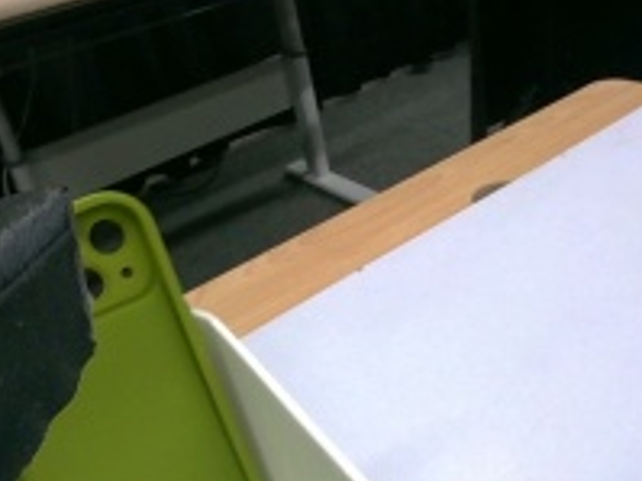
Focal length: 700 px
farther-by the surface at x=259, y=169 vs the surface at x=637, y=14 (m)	0.85
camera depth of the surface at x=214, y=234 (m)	1.89
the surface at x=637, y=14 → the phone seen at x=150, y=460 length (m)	1.41
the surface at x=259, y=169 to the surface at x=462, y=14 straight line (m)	1.11
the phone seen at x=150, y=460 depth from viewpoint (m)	0.25
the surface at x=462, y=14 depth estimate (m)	2.70
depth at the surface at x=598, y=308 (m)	0.37
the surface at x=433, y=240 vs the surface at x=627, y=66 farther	surface at x=627, y=66
